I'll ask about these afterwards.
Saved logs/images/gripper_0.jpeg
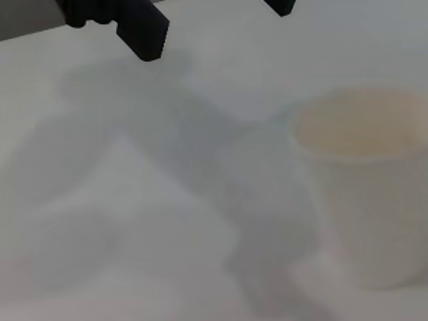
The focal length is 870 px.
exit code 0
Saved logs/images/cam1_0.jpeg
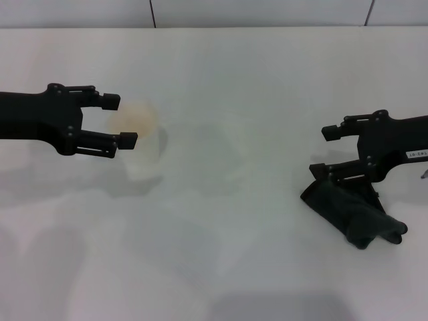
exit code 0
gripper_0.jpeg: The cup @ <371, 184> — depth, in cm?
38.7
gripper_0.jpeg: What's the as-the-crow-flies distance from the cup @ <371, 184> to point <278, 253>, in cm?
9.1
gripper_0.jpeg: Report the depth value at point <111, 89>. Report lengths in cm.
65.4
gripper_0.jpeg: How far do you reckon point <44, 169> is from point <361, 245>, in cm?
24.1
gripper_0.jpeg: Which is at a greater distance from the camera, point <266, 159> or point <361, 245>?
point <266, 159>
